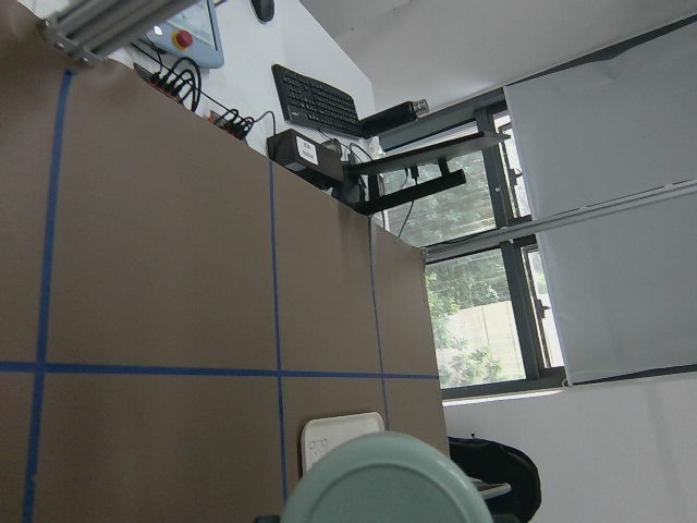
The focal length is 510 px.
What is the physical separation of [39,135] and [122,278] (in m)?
0.178

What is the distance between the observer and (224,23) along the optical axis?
1084 mm

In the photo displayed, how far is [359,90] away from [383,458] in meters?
1.676

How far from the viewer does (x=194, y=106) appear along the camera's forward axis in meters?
0.892

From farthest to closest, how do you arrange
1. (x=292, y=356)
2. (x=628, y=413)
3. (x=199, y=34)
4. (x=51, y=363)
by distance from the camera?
(x=628, y=413) → (x=199, y=34) → (x=292, y=356) → (x=51, y=363)

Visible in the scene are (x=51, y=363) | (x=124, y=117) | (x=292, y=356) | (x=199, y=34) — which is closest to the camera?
(x=51, y=363)

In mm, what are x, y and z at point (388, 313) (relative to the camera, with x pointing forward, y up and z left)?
(1265, -124, -99)

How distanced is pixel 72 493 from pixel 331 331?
56.9 centimetres

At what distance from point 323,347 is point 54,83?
60.9 cm

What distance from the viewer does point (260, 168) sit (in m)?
0.907

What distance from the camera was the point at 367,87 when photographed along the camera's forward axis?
1847 mm

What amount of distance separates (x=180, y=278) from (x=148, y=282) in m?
0.055

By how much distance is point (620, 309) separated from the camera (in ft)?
8.050

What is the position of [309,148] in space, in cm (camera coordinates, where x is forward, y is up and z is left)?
(117.9, 26.8, 9.0)

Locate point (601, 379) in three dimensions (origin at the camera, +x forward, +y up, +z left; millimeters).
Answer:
(2437, -560, -1221)

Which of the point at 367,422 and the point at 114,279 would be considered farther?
the point at 367,422

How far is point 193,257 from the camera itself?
71.2 cm

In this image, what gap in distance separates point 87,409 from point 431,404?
40.36 inches

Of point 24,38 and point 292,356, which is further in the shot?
point 292,356

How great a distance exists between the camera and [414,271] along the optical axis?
1.496 m

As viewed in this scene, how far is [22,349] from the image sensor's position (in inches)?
19.06

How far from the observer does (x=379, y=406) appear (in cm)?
111.6

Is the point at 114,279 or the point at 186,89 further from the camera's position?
the point at 186,89
